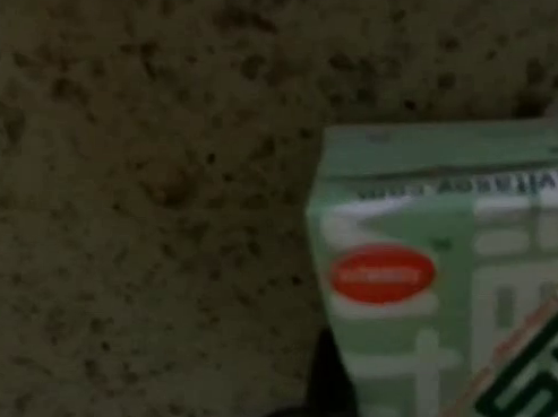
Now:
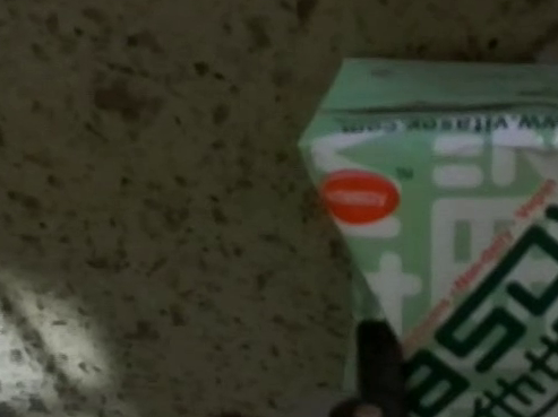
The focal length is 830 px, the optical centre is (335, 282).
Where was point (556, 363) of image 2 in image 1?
moved
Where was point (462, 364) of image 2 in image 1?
moved
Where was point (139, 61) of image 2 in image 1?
out of view
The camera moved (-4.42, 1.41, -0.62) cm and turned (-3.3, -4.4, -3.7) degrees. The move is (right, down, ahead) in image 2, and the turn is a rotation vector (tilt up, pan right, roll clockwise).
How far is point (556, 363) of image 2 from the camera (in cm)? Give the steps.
Same point in image 1: it moved, so can't triangulate
Estimated depth: about 15.5 cm
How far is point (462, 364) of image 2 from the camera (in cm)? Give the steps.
Same point in image 1: it moved, so can't triangulate
Estimated depth: about 15.6 cm
